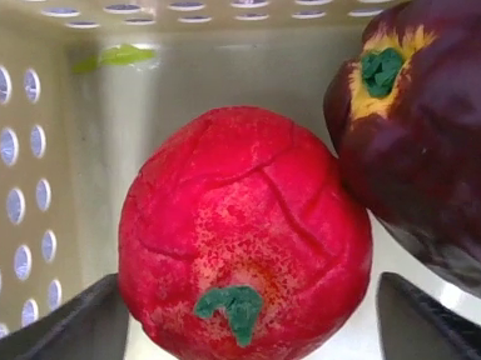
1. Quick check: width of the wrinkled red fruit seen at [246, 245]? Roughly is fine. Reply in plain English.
The real width of the wrinkled red fruit seen at [246, 245] is roughly 5 cm.
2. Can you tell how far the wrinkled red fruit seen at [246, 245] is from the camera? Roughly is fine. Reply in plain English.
From the viewpoint of this photo, the wrinkled red fruit seen at [246, 245] is 11 cm away.
